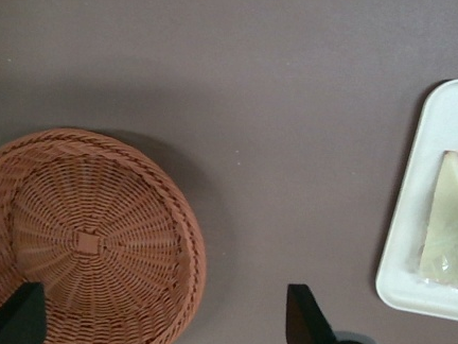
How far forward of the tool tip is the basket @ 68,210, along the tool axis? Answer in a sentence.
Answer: The fingertips would come level with the basket @ 68,210 after a forward move of 33.1 centimeters.
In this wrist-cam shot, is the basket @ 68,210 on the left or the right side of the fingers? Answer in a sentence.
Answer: To bring the tool in line with the basket @ 68,210, nudge it left.
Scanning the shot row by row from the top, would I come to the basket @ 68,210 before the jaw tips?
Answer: Yes.
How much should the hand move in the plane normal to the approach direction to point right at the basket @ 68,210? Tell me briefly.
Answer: It's 14.6 centimeters to the left and 7.1 centimeters down.
